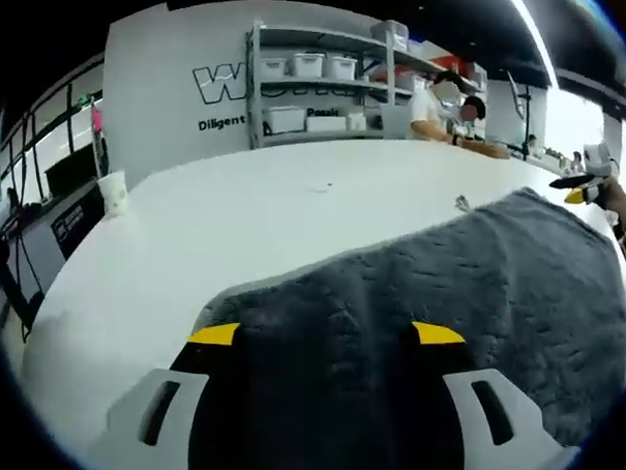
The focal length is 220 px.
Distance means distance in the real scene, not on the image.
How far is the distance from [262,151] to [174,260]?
0.664 m

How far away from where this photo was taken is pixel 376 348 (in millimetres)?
88

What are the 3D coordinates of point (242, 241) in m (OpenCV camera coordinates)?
(-0.073, 0.007, 0.219)

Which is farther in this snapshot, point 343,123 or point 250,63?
point 343,123

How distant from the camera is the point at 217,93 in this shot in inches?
74.03

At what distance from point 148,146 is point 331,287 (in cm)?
258.0

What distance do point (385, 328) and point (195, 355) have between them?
0.087 m

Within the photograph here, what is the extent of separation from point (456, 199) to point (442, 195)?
2.7 cm

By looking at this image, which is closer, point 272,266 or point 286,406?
point 286,406

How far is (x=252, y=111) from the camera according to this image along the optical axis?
6.854ft

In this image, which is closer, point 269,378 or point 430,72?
point 269,378

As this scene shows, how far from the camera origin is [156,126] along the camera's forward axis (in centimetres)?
169.1

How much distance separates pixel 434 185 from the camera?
1.175ft

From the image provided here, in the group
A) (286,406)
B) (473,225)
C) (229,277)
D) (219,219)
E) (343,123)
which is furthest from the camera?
(343,123)

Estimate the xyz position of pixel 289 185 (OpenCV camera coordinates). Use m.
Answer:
(-0.042, -0.085, 0.372)

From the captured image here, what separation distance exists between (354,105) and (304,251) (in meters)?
3.035

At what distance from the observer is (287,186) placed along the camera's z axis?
368mm

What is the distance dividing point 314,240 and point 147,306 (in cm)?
16.9

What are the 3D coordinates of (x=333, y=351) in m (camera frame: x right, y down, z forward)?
(0.009, 0.052, 0.089)

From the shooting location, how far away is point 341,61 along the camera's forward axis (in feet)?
5.501

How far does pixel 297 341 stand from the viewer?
0.095 meters

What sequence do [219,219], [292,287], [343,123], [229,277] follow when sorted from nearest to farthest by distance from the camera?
[292,287] < [229,277] < [219,219] < [343,123]

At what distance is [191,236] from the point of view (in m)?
0.233
